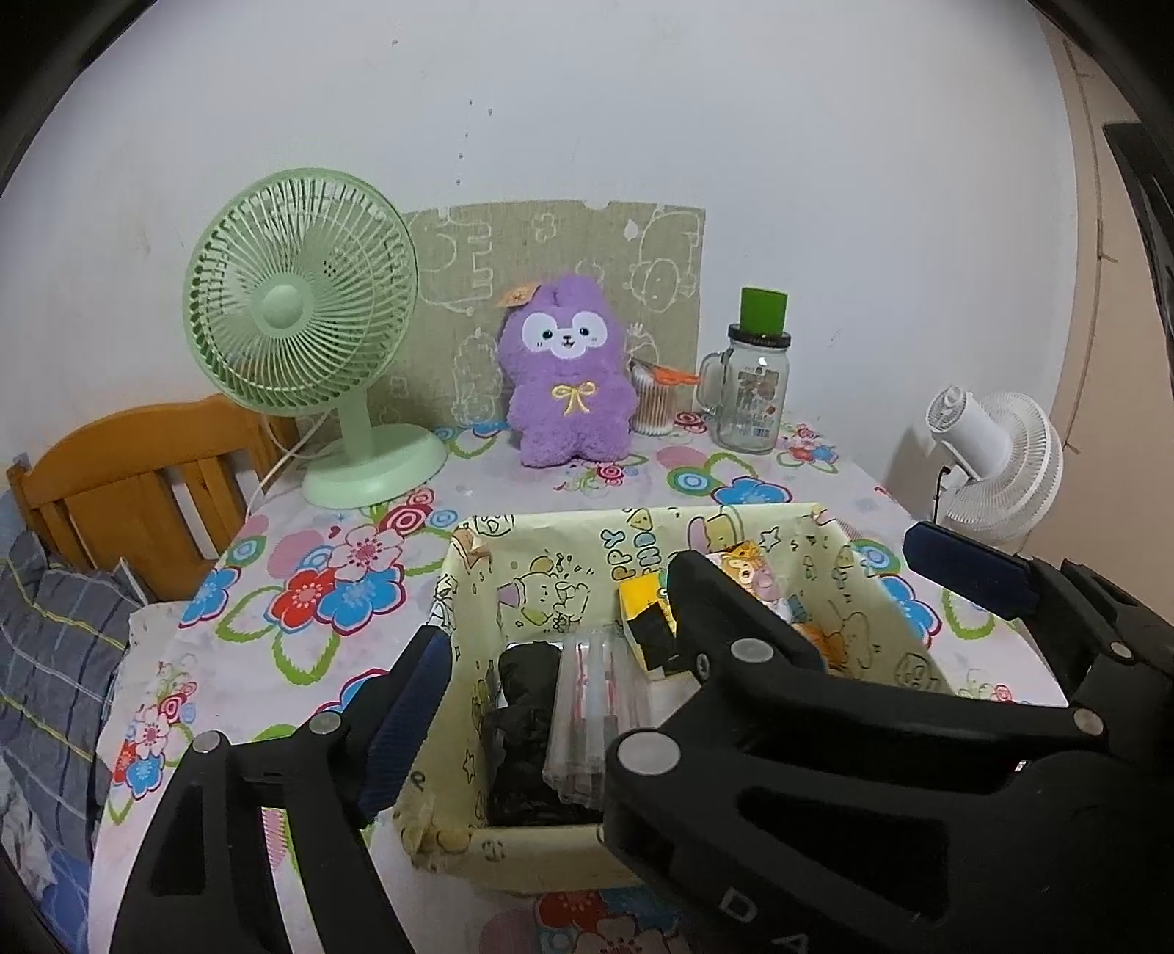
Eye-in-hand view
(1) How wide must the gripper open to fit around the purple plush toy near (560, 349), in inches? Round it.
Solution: Close to 5 in.
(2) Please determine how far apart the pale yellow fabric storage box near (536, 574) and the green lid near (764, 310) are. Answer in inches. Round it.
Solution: Best guess: 15 in.
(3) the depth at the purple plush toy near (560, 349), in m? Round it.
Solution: Roughly 0.44 m.
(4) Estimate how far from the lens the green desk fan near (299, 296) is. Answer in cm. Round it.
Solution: Maybe 26 cm.
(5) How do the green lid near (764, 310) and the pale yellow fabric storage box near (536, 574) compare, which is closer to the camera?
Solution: That would be the pale yellow fabric storage box.
